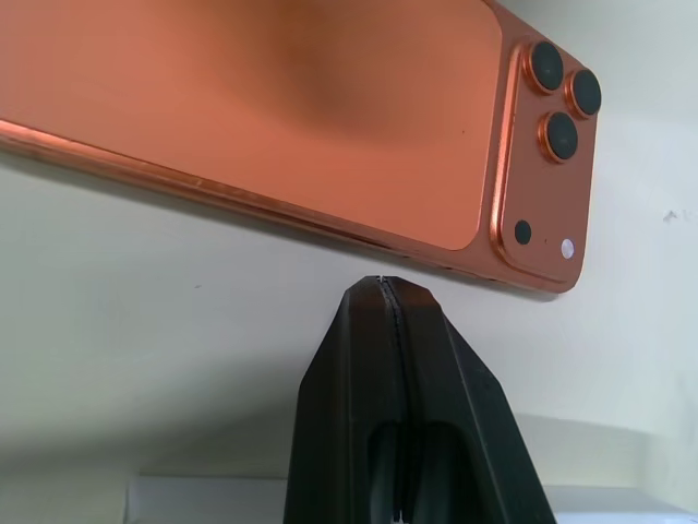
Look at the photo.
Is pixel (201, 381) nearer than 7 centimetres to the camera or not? no
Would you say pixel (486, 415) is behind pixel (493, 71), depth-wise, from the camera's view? no
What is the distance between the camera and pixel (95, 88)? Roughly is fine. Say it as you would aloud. seven centimetres
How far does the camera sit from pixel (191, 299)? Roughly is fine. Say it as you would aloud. nine centimetres
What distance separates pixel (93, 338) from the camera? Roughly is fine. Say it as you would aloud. eight centimetres
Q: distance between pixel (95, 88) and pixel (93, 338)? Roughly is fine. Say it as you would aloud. five centimetres
